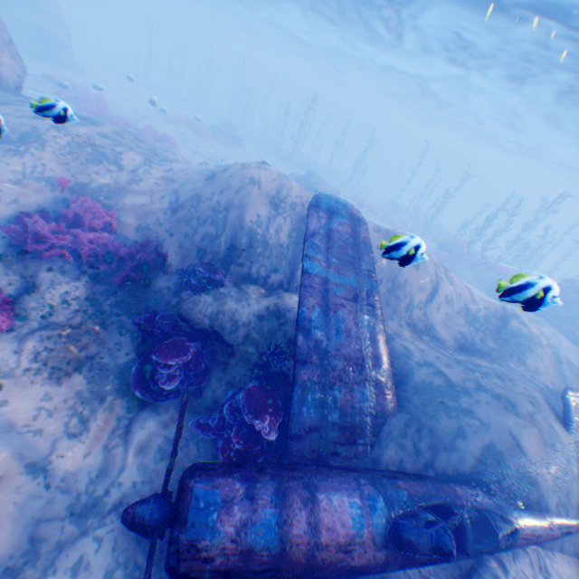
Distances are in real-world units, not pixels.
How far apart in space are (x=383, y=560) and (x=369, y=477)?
1034 millimetres

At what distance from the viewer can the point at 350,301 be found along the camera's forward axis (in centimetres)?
675

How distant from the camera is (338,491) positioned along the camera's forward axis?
445 centimetres

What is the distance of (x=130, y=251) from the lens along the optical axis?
809 cm

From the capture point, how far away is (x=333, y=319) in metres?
6.44

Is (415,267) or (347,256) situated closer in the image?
(347,256)

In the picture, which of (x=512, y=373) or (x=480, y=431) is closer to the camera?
(x=480, y=431)

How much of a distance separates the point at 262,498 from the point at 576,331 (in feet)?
73.8

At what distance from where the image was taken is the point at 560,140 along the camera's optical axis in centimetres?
2706

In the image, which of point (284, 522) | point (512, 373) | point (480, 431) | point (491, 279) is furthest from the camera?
point (491, 279)

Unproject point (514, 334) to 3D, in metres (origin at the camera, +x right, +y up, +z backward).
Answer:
(7.49, -1.49, -9.64)

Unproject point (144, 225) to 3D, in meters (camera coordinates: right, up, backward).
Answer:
(-4.39, 1.93, -8.76)

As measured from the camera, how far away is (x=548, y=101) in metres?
20.4

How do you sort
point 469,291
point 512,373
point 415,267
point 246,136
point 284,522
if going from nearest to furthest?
1. point 284,522
2. point 512,373
3. point 415,267
4. point 469,291
5. point 246,136

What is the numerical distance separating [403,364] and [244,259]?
5292 mm

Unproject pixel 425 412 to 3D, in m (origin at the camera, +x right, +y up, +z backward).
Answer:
(2.97, -2.69, -6.31)

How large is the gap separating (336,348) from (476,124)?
4248 cm

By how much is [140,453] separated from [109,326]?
3.11 metres

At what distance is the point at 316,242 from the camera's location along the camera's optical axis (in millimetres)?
6781

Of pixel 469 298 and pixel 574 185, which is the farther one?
pixel 574 185

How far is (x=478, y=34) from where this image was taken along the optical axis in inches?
645

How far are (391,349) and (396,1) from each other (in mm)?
21001

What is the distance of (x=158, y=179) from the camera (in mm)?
9734
